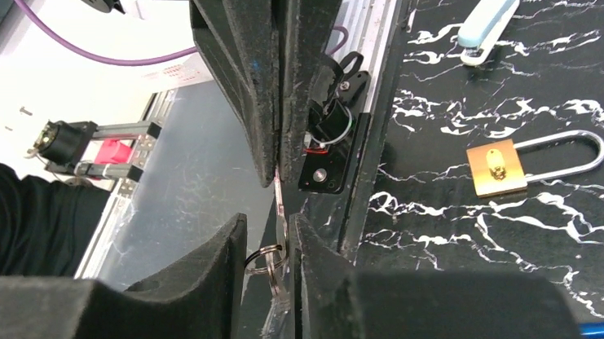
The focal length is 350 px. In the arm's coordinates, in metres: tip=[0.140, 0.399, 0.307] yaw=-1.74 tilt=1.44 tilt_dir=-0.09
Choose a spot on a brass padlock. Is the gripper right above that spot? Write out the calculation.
Brass padlock: pixel (499, 177)
Where the gripper would land: (422, 319)
Offset right in the picture ~ 0.108 m
Offset up in the picture ~ 0.125 m
Picture right, in the arm's axes = (cos(yaw), sin(yaw)) = (cos(-1.74), sin(-1.74)) = (-0.168, -0.986)
Picture up, in the arm's axes = (-sin(yaw), cos(yaw)) = (0.986, -0.168)
Move = offset right * picture right + offset up * picture up = 0.108 * (-0.168, -0.986) + 0.125 * (0.986, -0.168) = (0.105, -0.127) m
Goal = tip + move = (0.140, 0.399) + (0.105, -0.127) = (0.245, 0.272) m
Distance to move = sqrt(0.105**2 + (-0.127)**2) = 0.165 m
Lined up (within 0.02 m)? 0.165 >= 0.02, so no
